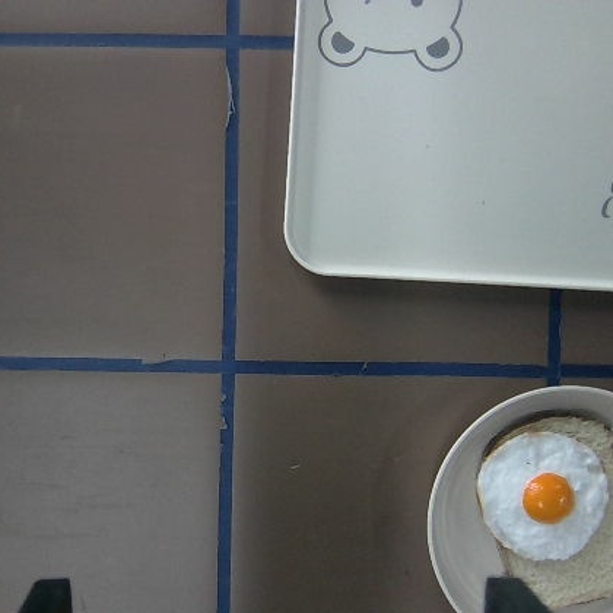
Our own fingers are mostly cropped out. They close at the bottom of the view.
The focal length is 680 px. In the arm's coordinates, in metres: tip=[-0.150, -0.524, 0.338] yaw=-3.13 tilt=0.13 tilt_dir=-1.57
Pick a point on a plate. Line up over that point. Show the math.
Plate: pixel (457, 548)
Spot straight below the gripper: (240, 438)
Gap right in the image ≈ 0.155 m
Gap up in the image ≈ -0.082 m
Image right, in the arm's axes = (cos(yaw), sin(yaw)) = (cos(-3.13), sin(-3.13)) = (-1.000, -0.012)
Image up, in the arm's axes = (-sin(yaw), cos(yaw)) = (0.012, -1.000)
Move = gap right × image right + gap up × image up = 0.155 × (-1.000, -0.012) + (-0.082) × (0.012, -1.000) = (-0.156, 0.080) m
Target = tip + move = (-0.150, -0.524) + (-0.156, 0.080) = (-0.306, -0.444) m
Distance to move = √((-0.156)² + 0.080²) = 0.175 m
Lined up before the move (within 0.02 m)? 0.175 ≥ 0.02, so no
